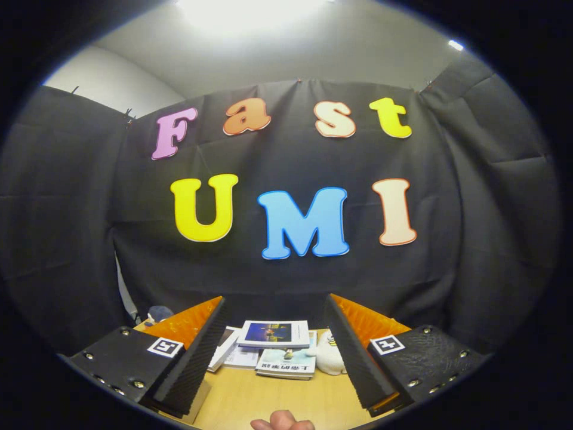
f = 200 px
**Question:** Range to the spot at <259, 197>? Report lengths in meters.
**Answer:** 0.831 m.

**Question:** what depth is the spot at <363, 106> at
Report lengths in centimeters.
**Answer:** 82.5 cm.

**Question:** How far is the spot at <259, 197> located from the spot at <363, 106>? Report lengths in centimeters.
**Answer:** 77.9 cm.

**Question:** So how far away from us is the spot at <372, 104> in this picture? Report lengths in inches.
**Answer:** 32.1 in.

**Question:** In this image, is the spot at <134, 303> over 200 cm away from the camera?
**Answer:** No.

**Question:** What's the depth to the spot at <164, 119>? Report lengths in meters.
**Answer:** 0.967 m.

